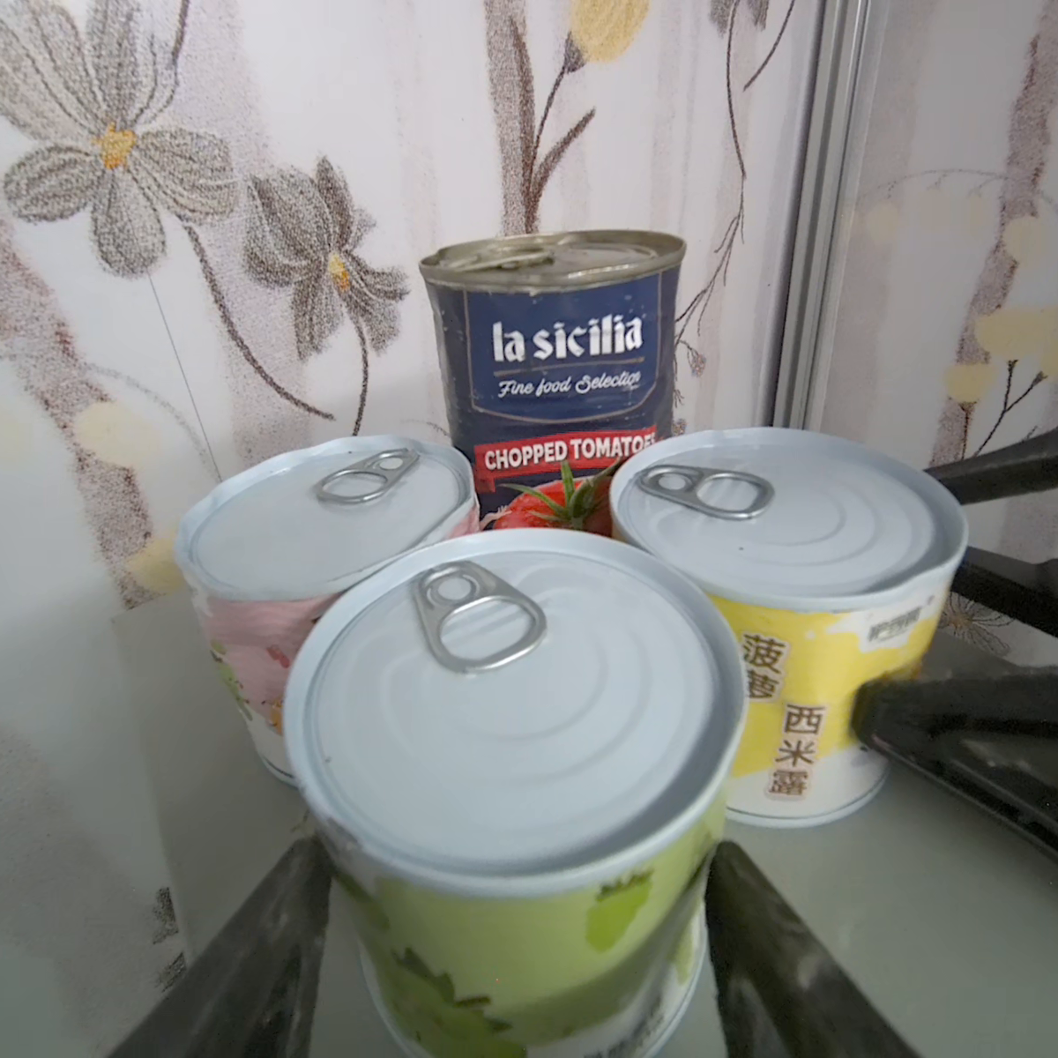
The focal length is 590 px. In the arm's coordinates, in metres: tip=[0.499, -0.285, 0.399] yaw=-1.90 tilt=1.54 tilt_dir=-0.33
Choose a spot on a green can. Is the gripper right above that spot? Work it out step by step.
Green can: at (512, 733)
Spot straight below the gripper: (512, 863)
Offset right in the picture ≈ 0.003 m
Offset up in the picture ≈ 0.004 m
Picture right, in the arm's axes = (cos(yaw), sin(yaw)) = (cos(-1.90), sin(-1.90)) = (-0.323, -0.946)
Picture up, in the arm's axes = (-sin(yaw), cos(yaw)) = (0.946, -0.323)
Move = offset right * picture right + offset up * picture up = 0.003 * (-0.323, -0.946) + 0.004 * (0.946, -0.323) = (0.003, -0.004) m
Target = tip + move = (0.499, -0.285) + (0.003, -0.004) = (0.502, -0.289) m
Length of the move = sqrt(0.003^2 + (-0.004)^2) = 0.005 m
Lined up (within 0.02 m)? 0.005 < 0.02, so yes
